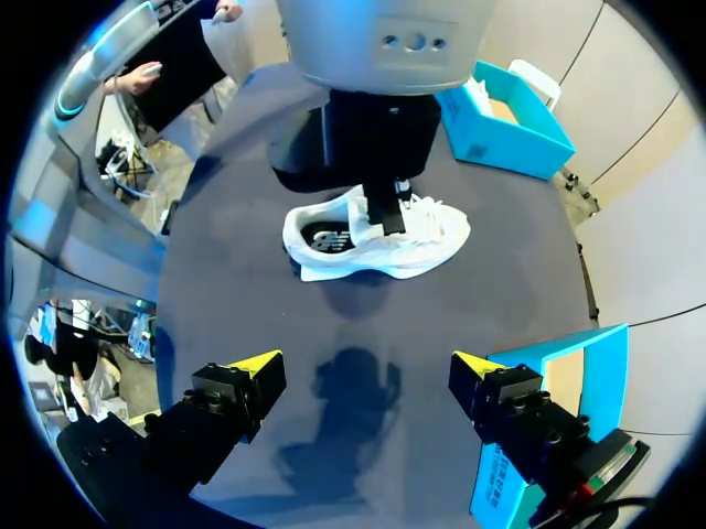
From point (244, 324), how far is the white shoe at (430, 239)? In inches, please. A rough figure will do. Return JSON.
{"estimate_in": 13}
If you measured from the camera, would point (553, 265) or the white shoe at (430, 239) be closer? Return JSON.
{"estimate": "white shoe at (430, 239)"}
Is the distance from the camera to point (544, 371) greater than the distance to point (343, 237)? Return JSON.
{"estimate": false}
is point (404, 423) further away than 20 in from cam
Return JSON.
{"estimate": false}
Depth estimate for point (493, 401), please. In inches, please. A rough figure will do. Return JSON.
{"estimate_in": 3}
Please give distance of point (544, 371) from point (493, 401). In inches, please. A rough figure will do. Return JSON.
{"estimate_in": 9}
What is the distance between the camera and point (244, 324)? In inches, please. A rough figure will do. Return JSON.
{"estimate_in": 13}
